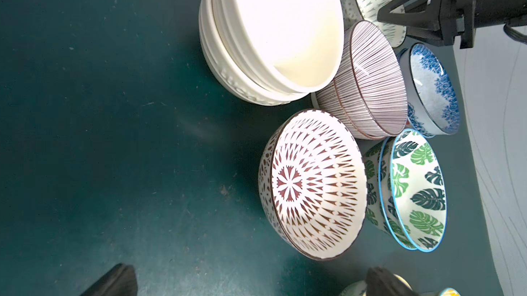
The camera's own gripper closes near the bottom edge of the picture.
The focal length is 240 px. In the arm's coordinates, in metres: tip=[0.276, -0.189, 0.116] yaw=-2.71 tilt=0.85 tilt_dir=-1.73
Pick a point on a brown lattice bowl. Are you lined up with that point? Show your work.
Brown lattice bowl: at (313, 183)
Going straight down, the gripper lands at: (176, 242)
Offset right in the image ≈ 0.124 m
Offset up in the image ≈ 0.044 m
Image right, in the arm's axes = (cos(yaw), sin(yaw)) = (cos(-2.71), sin(-2.71)) = (-0.908, -0.418)
Image up, in the arm's axes = (-sin(yaw), cos(yaw)) = (0.418, -0.908)
Move = offset right · image right + offset up · image up = 0.124 · (-0.908, -0.418) + 0.044 · (0.418, -0.908) = (-0.094, -0.092) m
Target = tip + move = (0.276, -0.189) + (-0.094, -0.092) = (0.182, -0.281) m
Distance to move = √((-0.094)² + (-0.092)²) = 0.132 m
Lined up (within 0.02 m)? 0.132 ≥ 0.02, so no
